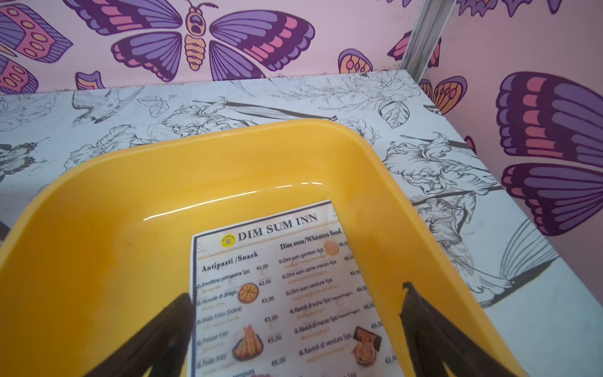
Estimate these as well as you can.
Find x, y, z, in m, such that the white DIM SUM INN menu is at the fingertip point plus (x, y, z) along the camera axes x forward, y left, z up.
[0.067, 0.007, -0.044]

